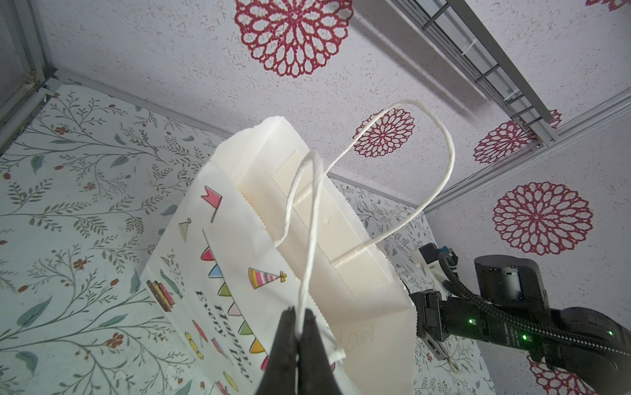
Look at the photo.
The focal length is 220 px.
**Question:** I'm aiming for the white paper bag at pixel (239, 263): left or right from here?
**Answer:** left

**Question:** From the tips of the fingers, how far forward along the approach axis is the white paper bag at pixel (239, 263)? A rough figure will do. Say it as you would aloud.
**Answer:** six centimetres

